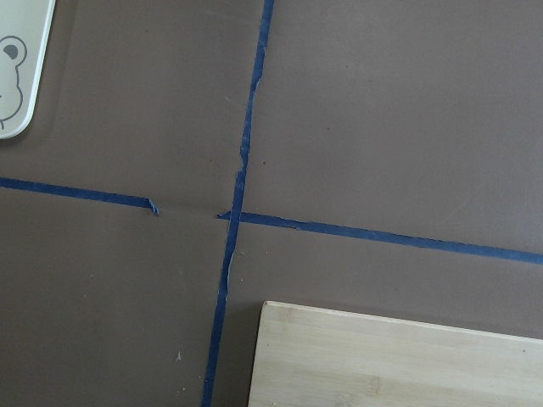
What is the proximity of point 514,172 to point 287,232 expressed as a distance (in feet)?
0.78

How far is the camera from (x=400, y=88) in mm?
403

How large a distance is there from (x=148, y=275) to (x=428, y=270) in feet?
0.93

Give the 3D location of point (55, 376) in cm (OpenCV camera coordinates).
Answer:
(-22.0, 17.7, 39.6)

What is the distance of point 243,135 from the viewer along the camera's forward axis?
15.91 inches

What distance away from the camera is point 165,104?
0.41 metres

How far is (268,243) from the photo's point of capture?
0.40 metres

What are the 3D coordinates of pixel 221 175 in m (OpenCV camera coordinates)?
(-0.052, -0.027, 0.403)

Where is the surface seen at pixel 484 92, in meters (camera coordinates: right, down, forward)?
(0.217, -0.112, 0.401)

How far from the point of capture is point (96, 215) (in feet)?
1.32

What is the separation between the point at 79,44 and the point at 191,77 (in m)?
0.12

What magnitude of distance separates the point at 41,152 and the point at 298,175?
0.27 metres

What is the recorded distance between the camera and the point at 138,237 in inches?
15.80

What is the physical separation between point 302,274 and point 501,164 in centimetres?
23.0

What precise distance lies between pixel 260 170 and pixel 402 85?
17.1cm

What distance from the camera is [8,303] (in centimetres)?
40.0

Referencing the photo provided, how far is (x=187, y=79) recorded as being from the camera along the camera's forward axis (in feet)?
1.34

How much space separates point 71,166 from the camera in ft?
1.33
